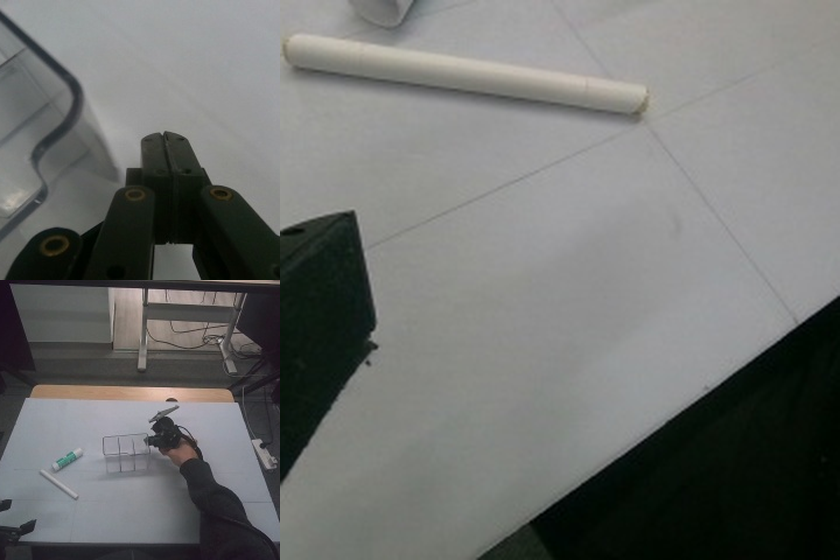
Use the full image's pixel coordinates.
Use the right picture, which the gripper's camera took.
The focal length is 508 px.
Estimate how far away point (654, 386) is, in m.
0.181
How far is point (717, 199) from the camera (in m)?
0.217
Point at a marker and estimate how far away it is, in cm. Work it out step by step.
Position in the image: (465, 76)
Endpoints: (283, 48), (647, 102)
Span in the image = sqrt((647 - 283)^2 + (102 - 48)^2) = 368 px
True span ≈ 14.6 cm
Depth = focal length * true span / span in the image = 508 * 14.6 / 368 = 20.2 cm
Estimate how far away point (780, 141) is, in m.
0.236
